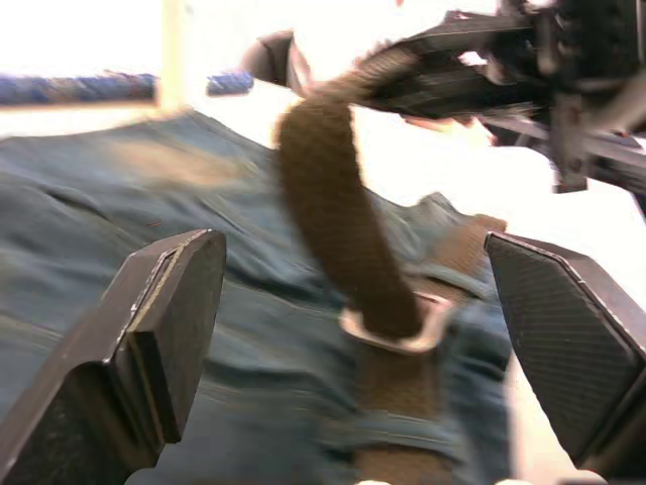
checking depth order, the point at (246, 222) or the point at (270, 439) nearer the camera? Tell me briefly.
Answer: The point at (270, 439) is closer to the camera.
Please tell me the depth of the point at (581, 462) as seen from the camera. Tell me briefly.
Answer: Depth: 0.067 m.
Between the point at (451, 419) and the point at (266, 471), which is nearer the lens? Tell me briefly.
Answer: The point at (266, 471) is the nearer one.
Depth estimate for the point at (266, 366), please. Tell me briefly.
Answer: 0.218 m, roughly.
